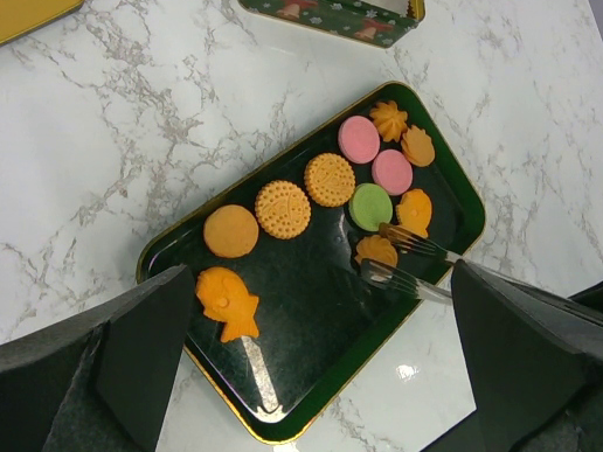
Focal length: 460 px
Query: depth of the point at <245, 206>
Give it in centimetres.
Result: approx. 37.4 cm
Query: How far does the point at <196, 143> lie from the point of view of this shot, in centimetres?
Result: approx. 36.8 cm
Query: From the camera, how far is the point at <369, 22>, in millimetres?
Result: approx. 420 mm
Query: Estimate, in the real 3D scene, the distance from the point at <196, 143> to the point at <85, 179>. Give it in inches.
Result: approx. 3.4 in
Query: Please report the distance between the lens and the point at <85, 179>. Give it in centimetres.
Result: approx. 32.9 cm
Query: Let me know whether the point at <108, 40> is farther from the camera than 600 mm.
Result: no
